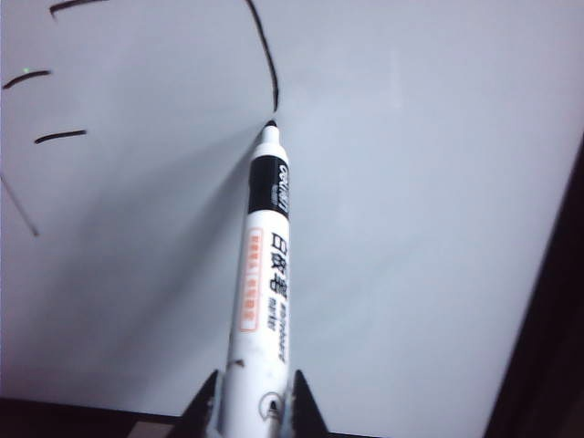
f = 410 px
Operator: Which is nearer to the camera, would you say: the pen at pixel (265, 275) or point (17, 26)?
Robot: the pen at pixel (265, 275)
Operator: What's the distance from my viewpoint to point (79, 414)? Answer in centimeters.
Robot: 40.9 centimeters
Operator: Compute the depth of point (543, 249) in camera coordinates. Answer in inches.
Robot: 7.8 inches
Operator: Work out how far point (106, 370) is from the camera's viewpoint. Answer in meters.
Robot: 0.348 meters
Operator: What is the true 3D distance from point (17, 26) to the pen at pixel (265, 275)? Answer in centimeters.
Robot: 14.5 centimeters
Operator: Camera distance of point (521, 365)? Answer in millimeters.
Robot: 254 millimeters
